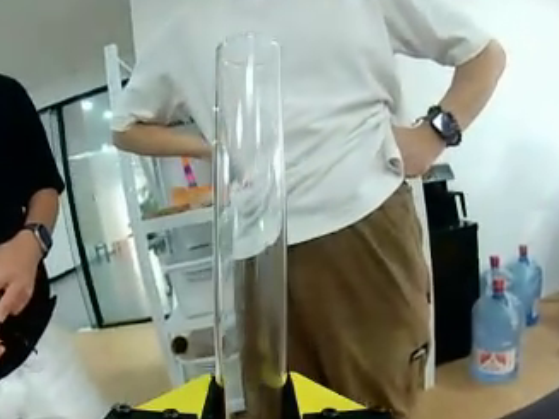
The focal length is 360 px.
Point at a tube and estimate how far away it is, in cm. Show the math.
Location: (247, 182)
Opposite edges: (216, 317), (286, 317)
Apparent size = 286 - 216 = 70 px
True size ~ 1.9 cm
Depth = focal length * true size / apparent size = 360 * 1.9 / 70 = 9.8 cm
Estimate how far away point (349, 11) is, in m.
0.494
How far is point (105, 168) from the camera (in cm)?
303.0
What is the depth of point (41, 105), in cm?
272.3
